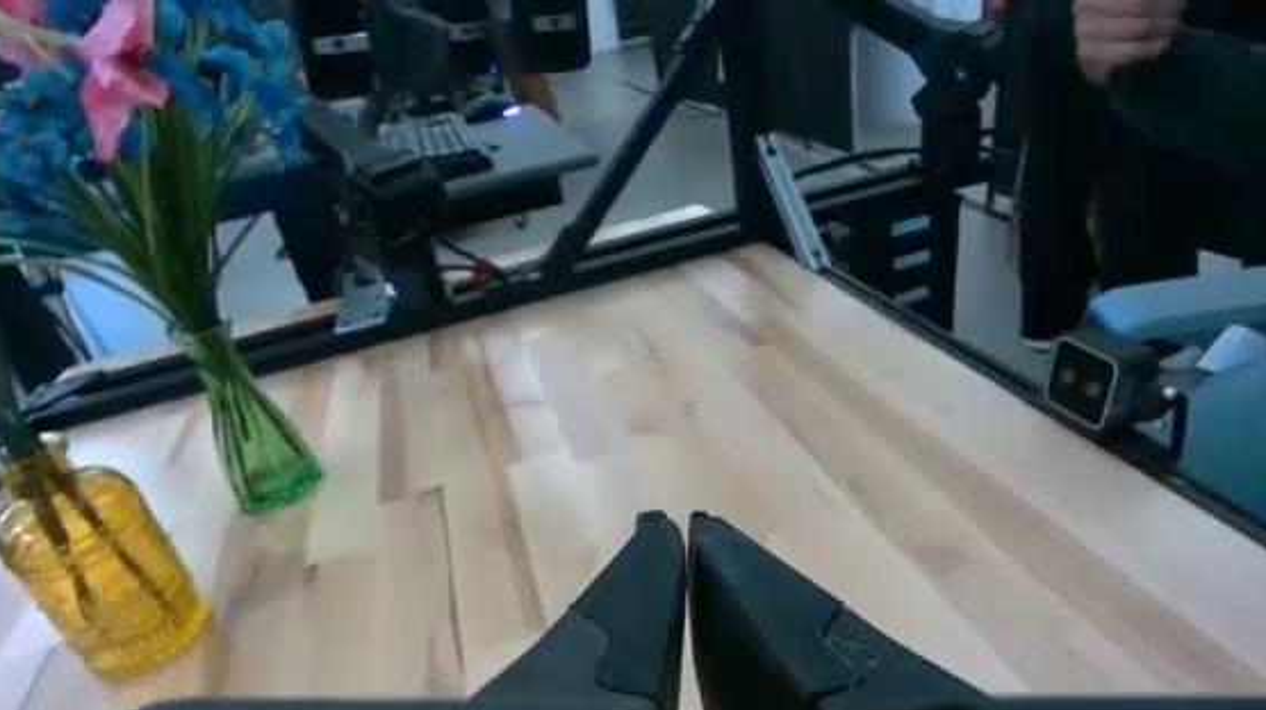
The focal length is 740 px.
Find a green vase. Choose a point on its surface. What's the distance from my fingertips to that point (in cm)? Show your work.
Where the fingertips would meet: pixel (687, 545), depth ≈ 11.0 cm
Green vase: pixel (272, 465), depth ≈ 50.0 cm
Forward = object depth − fingertip depth = 50.0 − 11.0 = 39.0 cm
Right of the fingertips ≈ -24.6 cm
Down from the fingertips ≈ 1.4 cm
Total distance = √(forward² + right² + down²) = √(39.0² + (-24.6)² + 1.4²) = 46.1 cm
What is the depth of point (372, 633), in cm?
38.4
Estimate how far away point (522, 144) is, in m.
1.13
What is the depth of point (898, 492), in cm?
40.9
